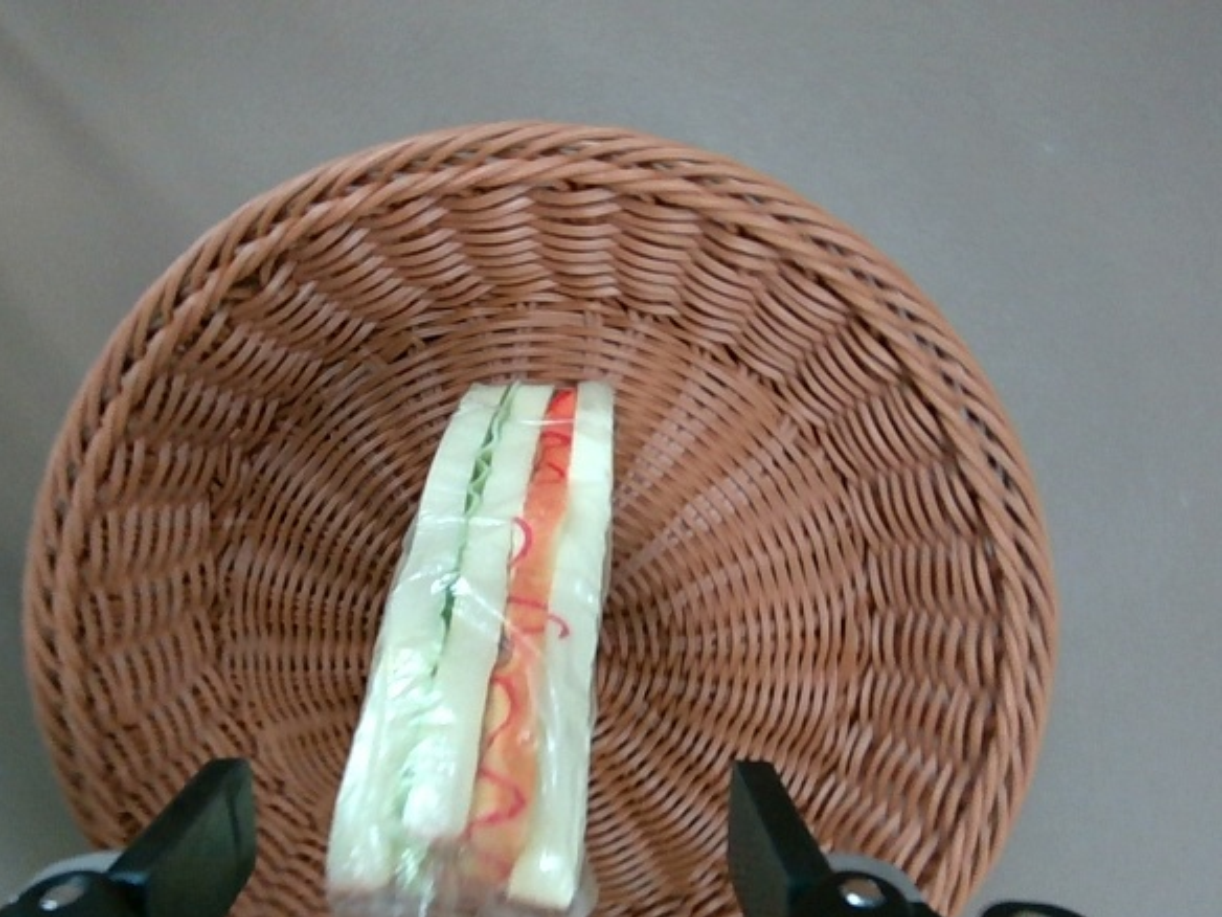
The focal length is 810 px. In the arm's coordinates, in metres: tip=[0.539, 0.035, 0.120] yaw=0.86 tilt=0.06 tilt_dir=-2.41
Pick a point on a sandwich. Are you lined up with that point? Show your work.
Sandwich: pixel (501, 629)
Going straight down, the gripper lands at: (499, 767)
Gap right in the picture ~ -0.003 m
Gap up in the picture ~ 0.021 m
Picture right, in the arm's axes = (cos(yaw), sin(yaw)) = (cos(0.86), sin(0.86)) = (0.652, 0.758)
Picture up, in the arm's axes = (-sin(yaw), cos(yaw)) = (-0.758, 0.652)
Move = gap right * picture right + gap up * picture up = -0.003 * (0.652, 0.758) + 0.021 * (-0.758, 0.652) = (-0.018, 0.011) m
Target = tip + move = (0.539, 0.035) + (-0.018, 0.011) = (0.521, 0.046) m
Length of the move = sqrt((-0.018)**2 + 0.011**2) = 0.021 m
Lined up (within 0.02 m)? 0.021 >= 0.02, so no
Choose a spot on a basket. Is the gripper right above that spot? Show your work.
Basket: pixel (825, 524)
Going straight down, the gripper lands at: (499, 767)
Gap right in the picture ~ 0.092 m
Gap up in the picture ~ 0.032 m
Picture right, in the arm's axes = (cos(yaw), sin(yaw)) = (cos(0.86), sin(0.86)) = (0.652, 0.758)
Picture up, in the arm's axes = (-sin(yaw), cos(yaw)) = (-0.758, 0.652)
Move = gap right * picture right + gap up * picture up = 0.092 * (0.652, 0.758) + 0.032 * (-0.758, 0.652) = (0.036, 0.091) m
Target = tip + move = (0.539, 0.035) + (0.036, 0.091) = (0.575, 0.126) m
Length of the move = sqrt(0.036**2 + 0.091**2) = 0.098 m
Lined up (within 0.02 m)? 0.098 >= 0.02, so no
